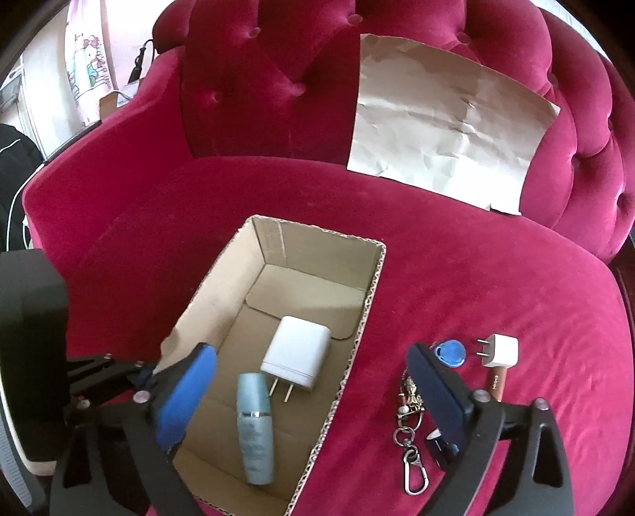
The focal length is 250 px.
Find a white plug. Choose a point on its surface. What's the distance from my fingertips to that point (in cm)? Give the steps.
Where the fingertips would meet: at (315, 343), depth ≈ 12.9 cm
White plug: at (298, 346), depth ≈ 17.9 cm
Forward = object depth − fingertip depth = 17.9 − 12.9 = 5.0 cm
Right of the fingertips ≈ -1.2 cm
Down from the fingertips ≈ 1.7 cm
Straight-line distance = √(forward² + right² + down²) = √(5.0² + (-1.2)² + 1.7²) = 5.4 cm
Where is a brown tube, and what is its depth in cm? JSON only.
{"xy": [497, 373], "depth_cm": 16.5}
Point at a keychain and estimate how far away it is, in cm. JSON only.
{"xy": [411, 409], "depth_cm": 17.0}
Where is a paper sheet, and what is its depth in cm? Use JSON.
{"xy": [444, 124], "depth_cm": 27.9}
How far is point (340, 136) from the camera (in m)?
0.362
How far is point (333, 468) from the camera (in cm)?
14.8
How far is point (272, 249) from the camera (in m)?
0.235
